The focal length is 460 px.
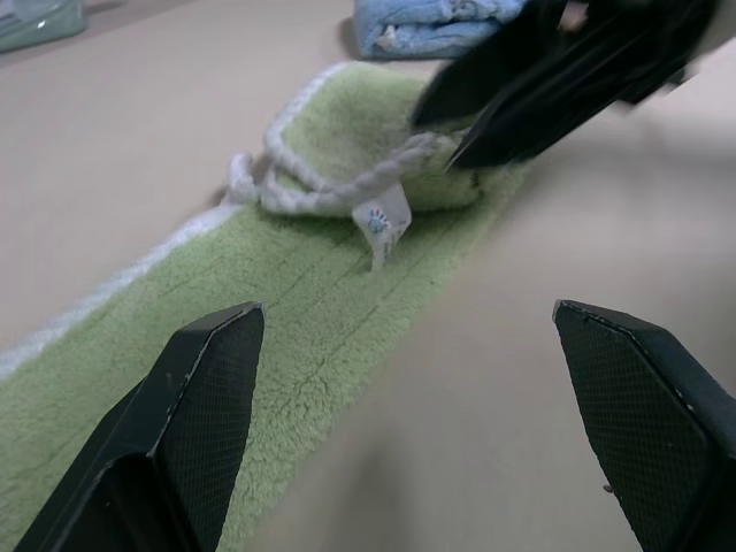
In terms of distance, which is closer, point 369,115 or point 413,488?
point 413,488

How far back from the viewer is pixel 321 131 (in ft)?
0.756

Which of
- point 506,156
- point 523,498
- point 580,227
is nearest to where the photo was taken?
point 523,498

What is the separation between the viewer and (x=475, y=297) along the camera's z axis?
181 mm

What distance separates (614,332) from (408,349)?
9.2 cm

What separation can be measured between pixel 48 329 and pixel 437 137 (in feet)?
0.557

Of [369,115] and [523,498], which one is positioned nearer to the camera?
[523,498]

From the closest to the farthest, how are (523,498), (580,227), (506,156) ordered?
(523,498), (506,156), (580,227)

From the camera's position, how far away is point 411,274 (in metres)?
0.190

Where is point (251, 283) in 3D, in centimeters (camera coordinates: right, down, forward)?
(-4.8, 0.2, 18.8)

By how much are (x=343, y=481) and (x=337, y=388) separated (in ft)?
0.101

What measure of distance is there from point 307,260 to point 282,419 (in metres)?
0.074

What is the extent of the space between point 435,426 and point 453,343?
0.033 meters

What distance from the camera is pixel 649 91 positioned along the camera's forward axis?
0.163 metres

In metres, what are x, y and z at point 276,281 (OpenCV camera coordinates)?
(-0.038, 0.001, 0.189)

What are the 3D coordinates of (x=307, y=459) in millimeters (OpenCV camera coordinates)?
(-18, 55, 137)

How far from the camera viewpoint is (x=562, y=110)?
6.00 inches

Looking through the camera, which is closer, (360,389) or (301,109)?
(360,389)

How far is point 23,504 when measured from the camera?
128 mm

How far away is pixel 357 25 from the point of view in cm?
38.1

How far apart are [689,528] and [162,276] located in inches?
7.44

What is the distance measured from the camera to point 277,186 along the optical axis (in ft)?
0.701

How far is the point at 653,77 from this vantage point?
15.7 centimetres
